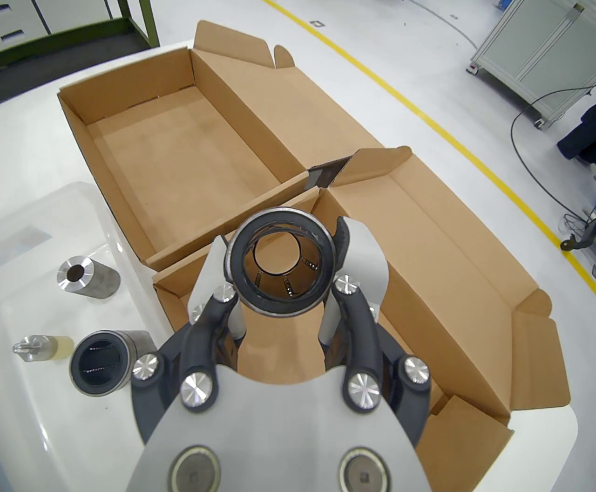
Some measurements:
**Range to the linear bearing @ (279, 304) (feet)? Number only.**
0.3

**The surface at (79, 307) and the surface at (413, 47): which one is nearer to the camera?**
surface at (79, 307)

**Quick one: depth of the surface at (469, 17) (feet)? Number only.**
10.3

**Please give distance of the surface at (360, 114) from the linear bearing @ (279, 304). I need it in feet. Number only.**
5.4

